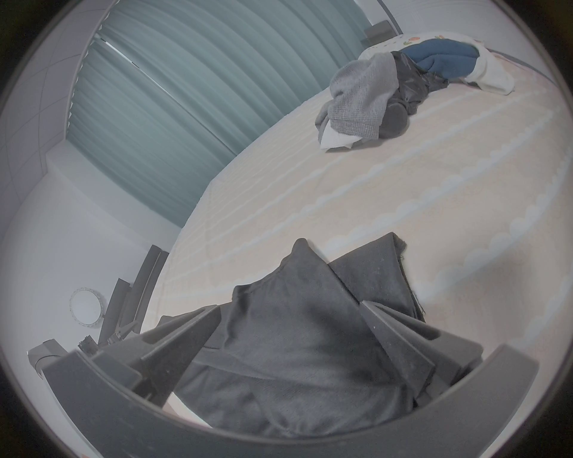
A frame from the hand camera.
Euclidean the surface at (352, 275)–the surface at (261, 157) = 59.9 cm
the surface at (352, 275) depth (from camera) = 12.4 cm
farther from lens, the surface at (261, 157) or the surface at (308, 233) = The surface at (261, 157)
the surface at (374, 224) observed depth = 14.8 cm
the surface at (319, 340) z distance from camera = 10.6 cm
depth to the surface at (277, 251) = 22.2 cm
